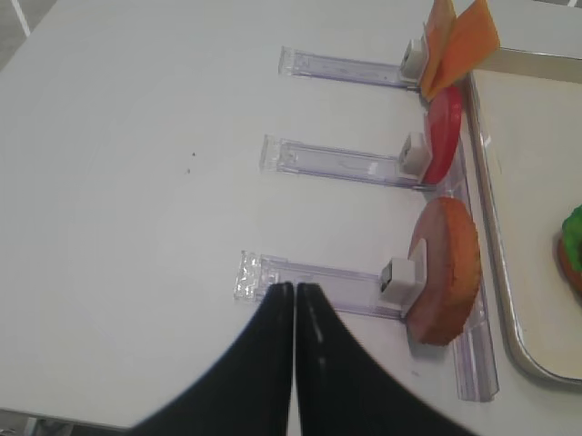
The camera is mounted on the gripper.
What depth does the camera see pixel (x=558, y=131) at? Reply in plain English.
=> Pixel (x=558, y=131) appears at a camera distance of 46.2 centimeters.
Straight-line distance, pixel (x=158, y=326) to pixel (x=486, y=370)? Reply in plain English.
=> Pixel (x=158, y=326) and pixel (x=486, y=370) are 23.0 centimeters apart.
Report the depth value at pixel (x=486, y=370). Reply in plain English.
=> Pixel (x=486, y=370) sits 30.2 centimeters from the camera.
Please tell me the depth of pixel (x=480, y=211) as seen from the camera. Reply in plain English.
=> The distance from the camera to pixel (x=480, y=211) is 39.5 centimeters.
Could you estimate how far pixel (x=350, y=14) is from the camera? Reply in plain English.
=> Pixel (x=350, y=14) sits 58.9 centimeters from the camera.
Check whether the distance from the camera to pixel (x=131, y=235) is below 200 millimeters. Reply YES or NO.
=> NO.
